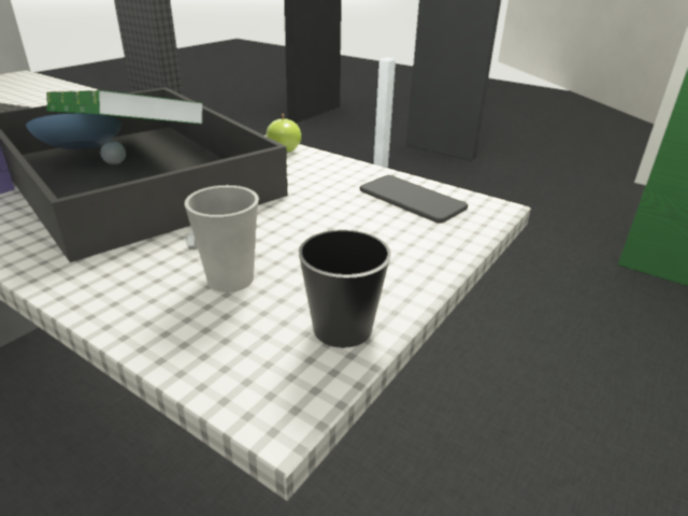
Q: Is the phone at x=414, y=198 located more distant from the camera compared to the cup at x=225, y=234? Answer yes or no.
A: yes
Q: At what distance from the camera does the book at x=124, y=105 appear, in millimeters? Reply in plain English.
A: It's about 700 millimetres away.
Q: Relative to the camera, is the ball at x=113, y=153 farther off than the spot at pixel x=364, y=314? Answer yes or no.
A: yes
Q: Tell me the distance from the viewpoint to the spot at pixel x=26, y=183. Use millimeters. Reply in plain English.
A: Approximately 662 millimetres.
